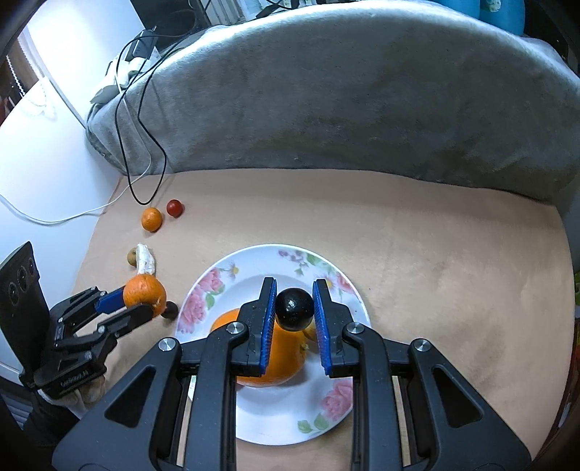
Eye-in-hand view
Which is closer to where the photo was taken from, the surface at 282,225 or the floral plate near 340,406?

Pretty sure it's the floral plate near 340,406.

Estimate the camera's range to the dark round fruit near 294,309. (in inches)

It's about 4.3 inches away.

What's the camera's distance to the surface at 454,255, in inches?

That's 6.8 inches.

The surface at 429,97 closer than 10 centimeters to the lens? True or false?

False

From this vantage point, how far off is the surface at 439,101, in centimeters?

About 13.9 centimeters from the camera.

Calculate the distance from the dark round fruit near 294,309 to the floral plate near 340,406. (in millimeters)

Best guess: 94 millimeters.

